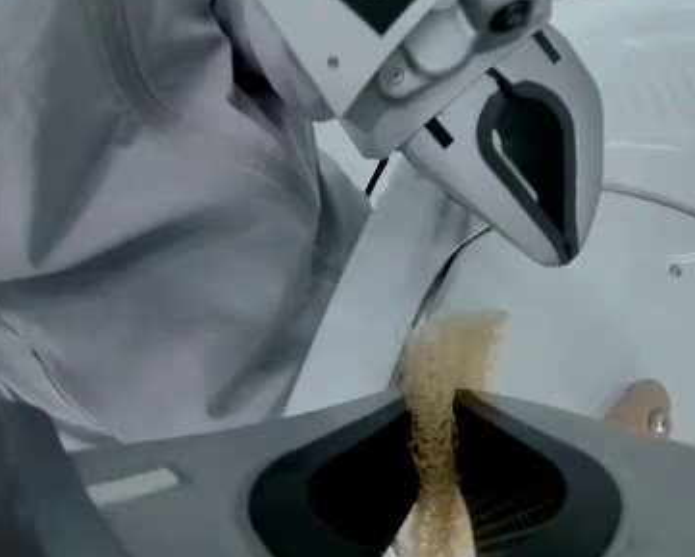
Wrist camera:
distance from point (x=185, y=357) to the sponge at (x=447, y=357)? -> 178 millimetres.
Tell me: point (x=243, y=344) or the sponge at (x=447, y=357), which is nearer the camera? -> The sponge at (x=447, y=357).
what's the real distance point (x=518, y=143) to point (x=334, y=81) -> 108 millimetres.
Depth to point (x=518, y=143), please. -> 127 millimetres.
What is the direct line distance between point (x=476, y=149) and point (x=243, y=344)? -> 206 millimetres.
